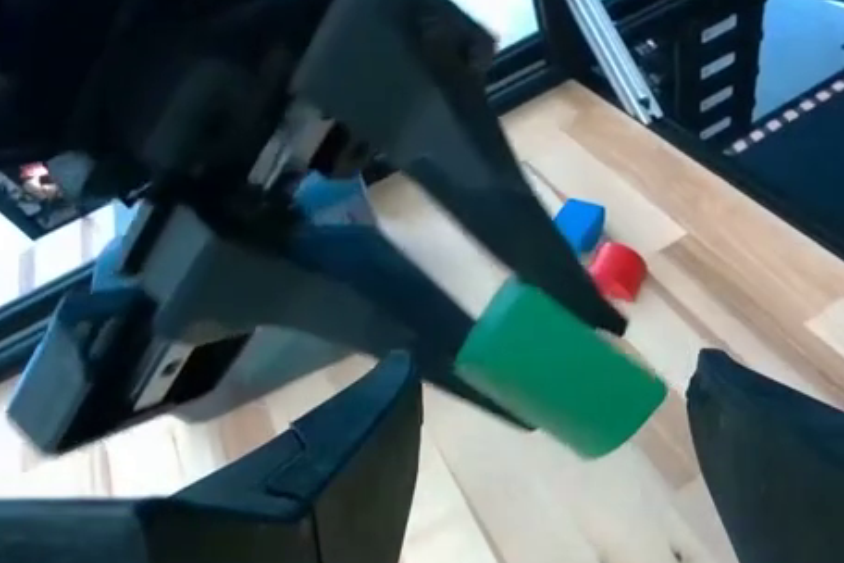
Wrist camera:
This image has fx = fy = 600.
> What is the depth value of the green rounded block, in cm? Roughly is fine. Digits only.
11
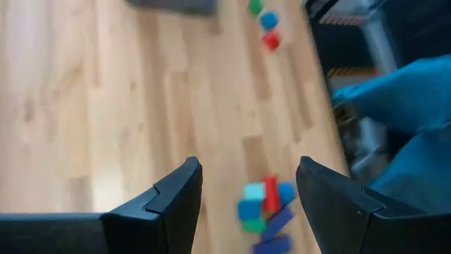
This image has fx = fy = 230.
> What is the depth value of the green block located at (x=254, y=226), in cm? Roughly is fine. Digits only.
38
